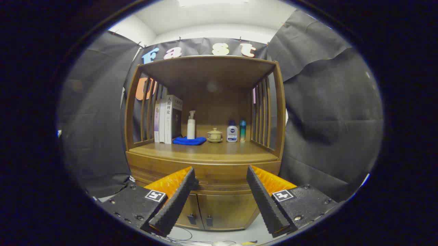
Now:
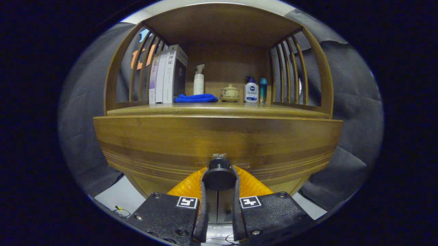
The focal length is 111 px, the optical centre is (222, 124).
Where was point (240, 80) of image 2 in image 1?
[225, 121]
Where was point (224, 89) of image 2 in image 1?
[209, 133]
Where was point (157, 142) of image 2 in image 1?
[167, 171]
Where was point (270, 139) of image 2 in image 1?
[219, 173]
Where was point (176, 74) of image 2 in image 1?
[173, 120]
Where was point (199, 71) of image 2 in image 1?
[191, 116]
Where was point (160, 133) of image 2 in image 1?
[169, 167]
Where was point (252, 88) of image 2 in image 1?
[232, 130]
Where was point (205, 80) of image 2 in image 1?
[196, 124]
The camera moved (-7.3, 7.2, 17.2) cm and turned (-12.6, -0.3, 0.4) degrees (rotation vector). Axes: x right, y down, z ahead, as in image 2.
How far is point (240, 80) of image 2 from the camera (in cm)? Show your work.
In image 1: (225, 121)
Lens distortion: too large to triangulate
Depth by eye ≈ 47.1 cm
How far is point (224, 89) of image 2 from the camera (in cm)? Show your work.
In image 1: (209, 133)
Lens distortion: too large to triangulate
Depth by eye ≈ 40.0 cm
